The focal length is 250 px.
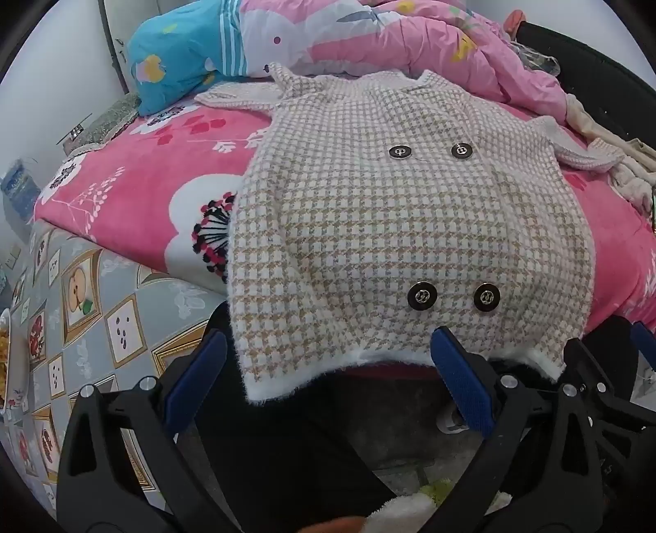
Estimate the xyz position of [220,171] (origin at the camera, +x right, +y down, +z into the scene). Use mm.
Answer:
(-147, -123, 303)

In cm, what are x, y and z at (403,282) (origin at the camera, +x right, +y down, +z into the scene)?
(7.0, 1.9, 22.9)

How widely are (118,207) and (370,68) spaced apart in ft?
2.075

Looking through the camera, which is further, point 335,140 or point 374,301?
point 335,140

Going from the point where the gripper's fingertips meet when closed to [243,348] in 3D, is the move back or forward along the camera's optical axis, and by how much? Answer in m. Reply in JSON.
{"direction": "forward", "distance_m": 0.059}

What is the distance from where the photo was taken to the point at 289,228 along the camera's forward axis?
247 mm

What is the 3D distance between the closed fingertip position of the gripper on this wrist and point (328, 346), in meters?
0.097

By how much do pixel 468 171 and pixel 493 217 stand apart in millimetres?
65

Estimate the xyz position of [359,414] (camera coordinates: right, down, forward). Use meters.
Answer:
(0.080, 0.405, 0.577)

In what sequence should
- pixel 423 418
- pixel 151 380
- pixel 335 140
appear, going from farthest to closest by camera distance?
pixel 423 418, pixel 335 140, pixel 151 380

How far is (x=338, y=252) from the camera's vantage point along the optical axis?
0.240 metres

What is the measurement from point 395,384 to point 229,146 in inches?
26.60

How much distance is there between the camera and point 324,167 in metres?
0.281

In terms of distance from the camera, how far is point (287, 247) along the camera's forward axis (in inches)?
9.39

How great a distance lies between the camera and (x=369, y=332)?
0.777ft

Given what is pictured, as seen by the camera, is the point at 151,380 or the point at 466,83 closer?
the point at 151,380

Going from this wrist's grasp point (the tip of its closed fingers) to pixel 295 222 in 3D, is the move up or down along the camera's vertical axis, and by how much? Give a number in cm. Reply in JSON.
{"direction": "up", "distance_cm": 7.4}

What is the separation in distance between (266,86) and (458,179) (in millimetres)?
516

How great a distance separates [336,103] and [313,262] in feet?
1.069

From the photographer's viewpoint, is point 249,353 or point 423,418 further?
point 423,418

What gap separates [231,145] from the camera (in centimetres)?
34.5

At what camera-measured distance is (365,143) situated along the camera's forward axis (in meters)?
0.312

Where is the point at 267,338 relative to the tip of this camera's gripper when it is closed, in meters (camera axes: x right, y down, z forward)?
(-0.051, 0.029, 0.066)

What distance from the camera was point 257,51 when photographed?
46.6 centimetres

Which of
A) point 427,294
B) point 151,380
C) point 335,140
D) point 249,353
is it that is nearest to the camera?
point 151,380

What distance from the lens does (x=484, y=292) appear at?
21.8 centimetres

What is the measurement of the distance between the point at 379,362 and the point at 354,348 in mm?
32
